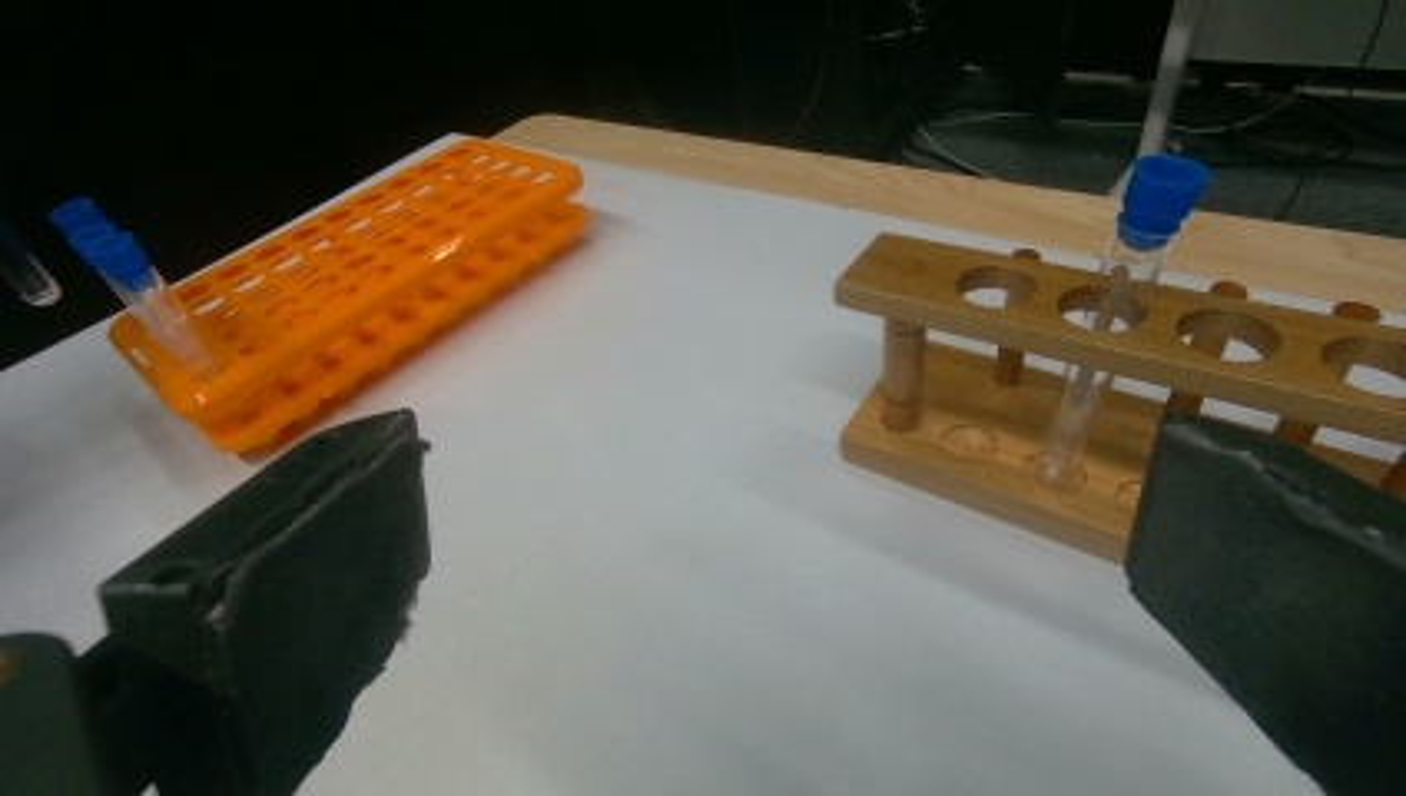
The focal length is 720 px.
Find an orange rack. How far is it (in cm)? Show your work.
Pixel: (323, 303)
Edges: (164, 398), (579, 175)
Size in pixels = √((579 - 164)² + (398 - 175)²) = 471 px
True size ≈ 23.7 cm
Depth = focal length · true size / size in pixels = 720 · 23.7 / 471 = 36.2 cm
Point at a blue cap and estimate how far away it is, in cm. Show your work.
Pixel: (1168, 180)
Edges: (1150, 238), (1177, 156)
Size in pixels = √((1177 - 1150)² + (238 - 156)²) = 86 px
True size ≈ 2.1 cm
Depth = focal length · true size / size in pixels = 720 · 2.1 / 86 = 17.6 cm
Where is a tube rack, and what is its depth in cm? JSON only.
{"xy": [943, 429], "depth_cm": 27.1}
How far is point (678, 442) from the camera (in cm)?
31.2
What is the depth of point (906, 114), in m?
1.831
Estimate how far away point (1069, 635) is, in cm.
22.1
